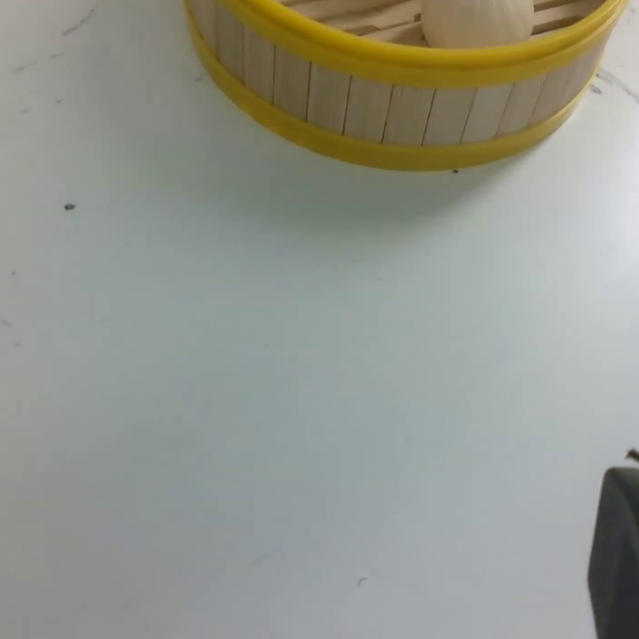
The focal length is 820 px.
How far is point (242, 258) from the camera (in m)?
0.352
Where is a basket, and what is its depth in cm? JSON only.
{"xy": [319, 58], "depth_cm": 34.6}
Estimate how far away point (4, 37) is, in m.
0.403
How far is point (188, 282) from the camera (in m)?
0.342
